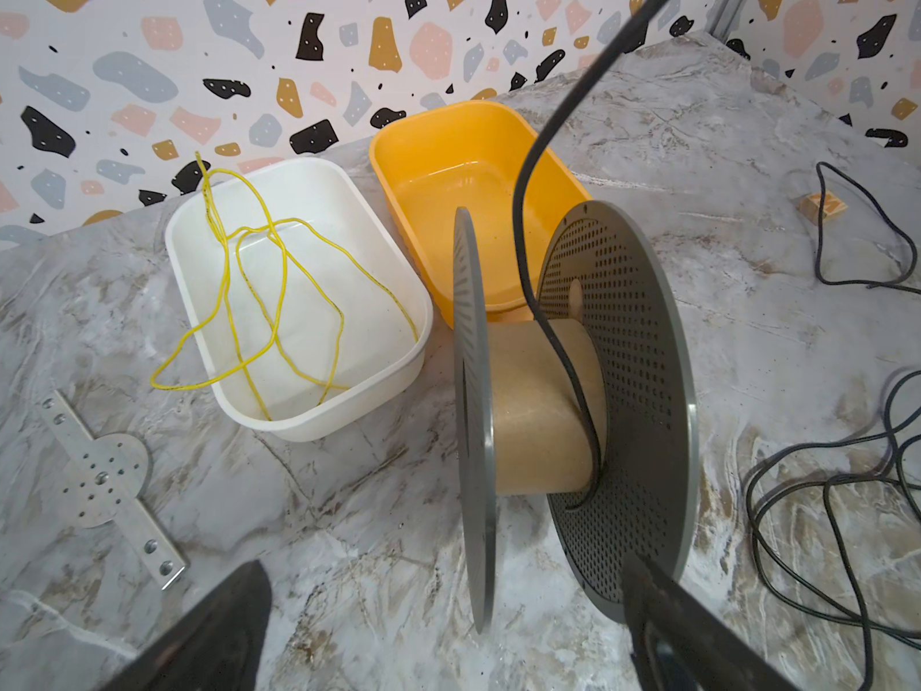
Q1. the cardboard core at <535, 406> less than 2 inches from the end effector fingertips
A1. Nope.

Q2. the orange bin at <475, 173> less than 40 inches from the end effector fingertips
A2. Yep.

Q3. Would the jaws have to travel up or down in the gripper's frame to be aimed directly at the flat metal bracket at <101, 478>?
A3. Down.

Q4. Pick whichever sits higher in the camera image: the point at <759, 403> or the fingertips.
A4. The point at <759, 403>.

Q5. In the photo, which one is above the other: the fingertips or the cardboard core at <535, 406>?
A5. The cardboard core at <535, 406>.

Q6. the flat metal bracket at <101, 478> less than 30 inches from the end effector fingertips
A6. Yep.

